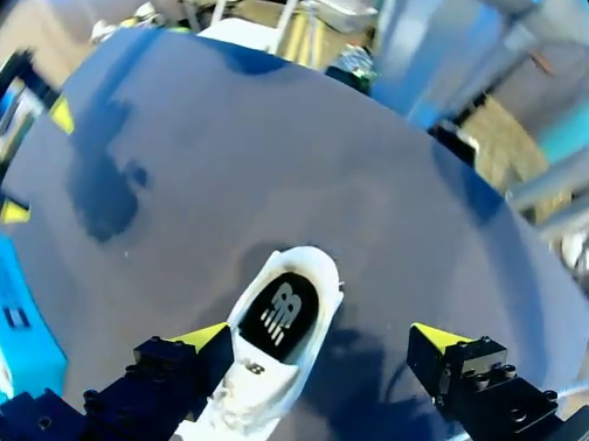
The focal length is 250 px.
[request] How much distance separates the camera from pixel (x=314, y=270)?
[reply] Looking through the camera, pixel (x=314, y=270) is about 0.171 m away.
[request] Please tell me the depth of pixel (x=450, y=289) as seen from the camera.
[reply] From the viewpoint of this photo, pixel (x=450, y=289) is 0.271 m away.
[request] please estimate depth for pixel (x=443, y=426)
[reply] Pixel (x=443, y=426) sits 0.212 m from the camera.
[request] Now find how far pixel (x=262, y=209) is from pixel (x=314, y=270).
[reply] Measured in 3D, the distance from pixel (x=314, y=270) to pixel (x=262, y=209) is 0.145 m.
[request] Where along the depth axis is pixel (x=262, y=209), counting from the camera?
[reply] The distance between the lens and pixel (x=262, y=209) is 0.297 m.
[request] What's the distance to pixel (x=404, y=281) from the camera position?
[reply] The distance from the camera to pixel (x=404, y=281) is 0.274 m.
[request] What's the range from the camera to pixel (x=214, y=293)?
[reply] In camera coordinates, pixel (x=214, y=293) has a depth of 0.269 m.
[request] Estimate the true distance between pixel (x=443, y=426) and pixel (x=214, y=293).
[reply] A string stretched from pixel (x=443, y=426) to pixel (x=214, y=293) would measure 0.374 m.
